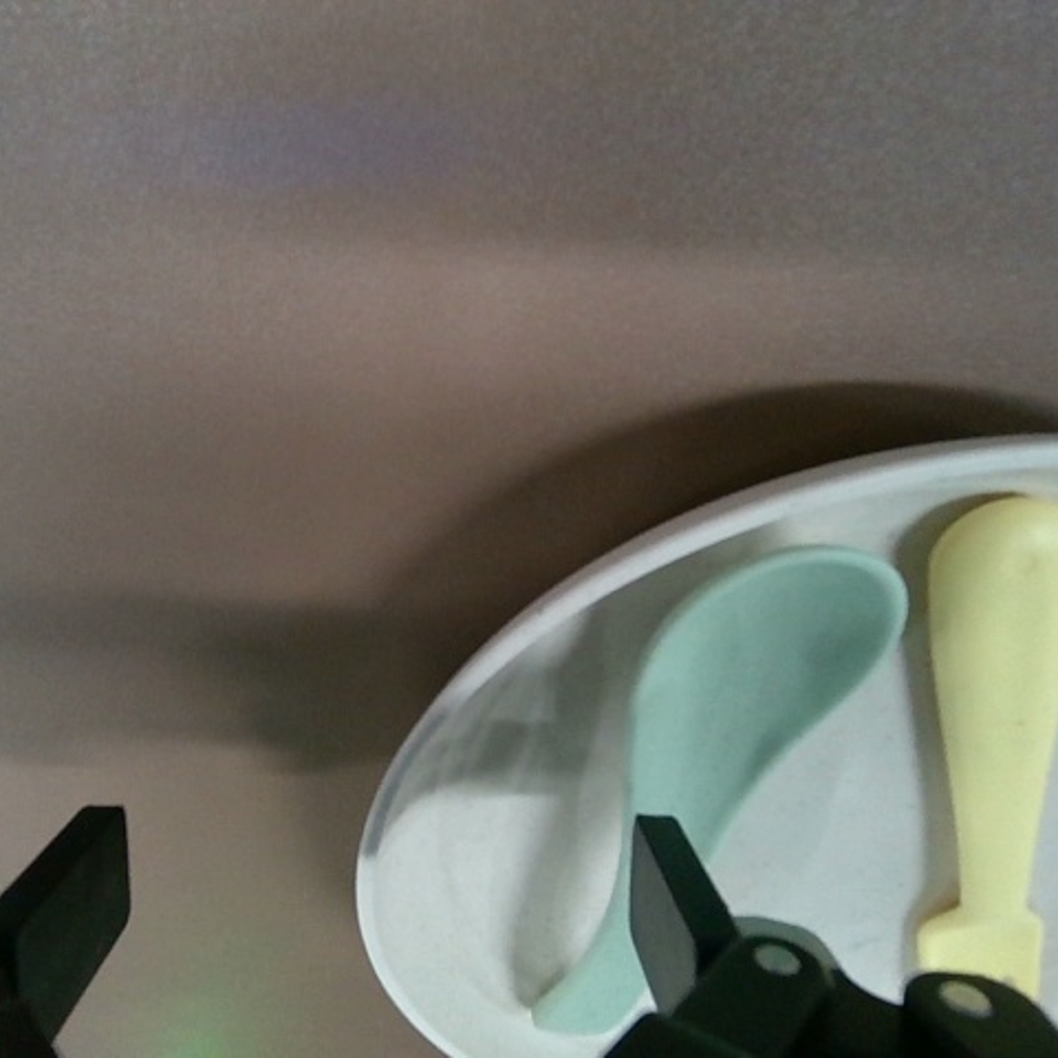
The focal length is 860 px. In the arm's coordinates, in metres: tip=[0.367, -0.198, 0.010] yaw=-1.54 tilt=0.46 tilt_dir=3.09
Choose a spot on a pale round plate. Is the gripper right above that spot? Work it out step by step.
Pale round plate: at (488, 849)
Where the gripper would land: (380, 861)
Gap right in the picture ≈ 0.021 m
Gap up in the picture ≈ -0.011 m
Picture right, in the arm's axes = (cos(yaw), sin(yaw)) = (cos(-1.54), sin(-1.54)) = (0.031, -1.000)
Picture up, in the arm's axes = (-sin(yaw), cos(yaw)) = (1.000, 0.031)
Move = gap right × picture right + gap up × picture up = 0.021 × (0.031, -1.000) + (-0.011) × (1.000, 0.031) = (-0.010, -0.021) m
Goal = tip + move = (0.367, -0.198) + (-0.010, -0.021) = (0.357, -0.219) m
Length of the move = √((-0.010)² + (-0.021)²) = 0.023 m
Lined up (within 0.02 m)? 0.023 ≥ 0.02, so no
